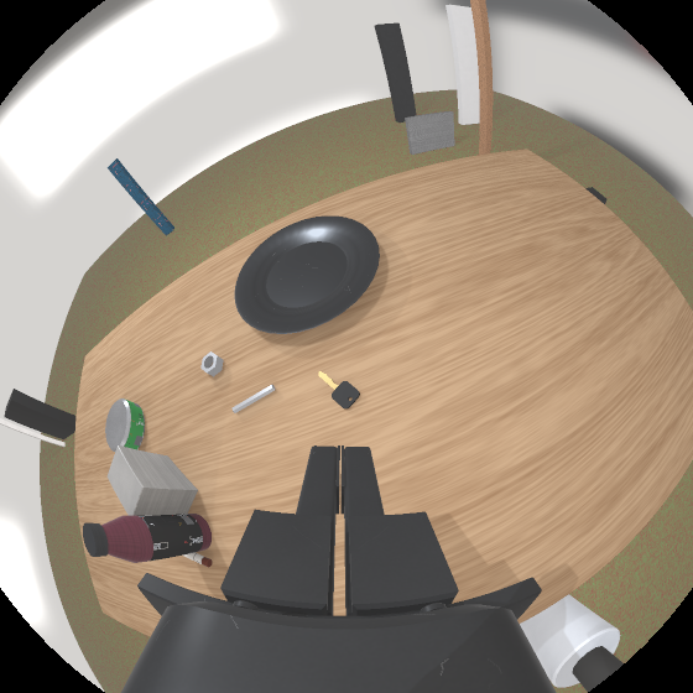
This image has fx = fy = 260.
**What is the depth value of the box located at (150,483), in m?**
Approx. 0.186 metres

**Which is closer to where the photo was taken from, the nut located at (208,363) or the bottle located at (147,536)?**
The bottle

**What distance separates the marker located at (199,558) from the camera, in m?**
Approx. 0.194 metres

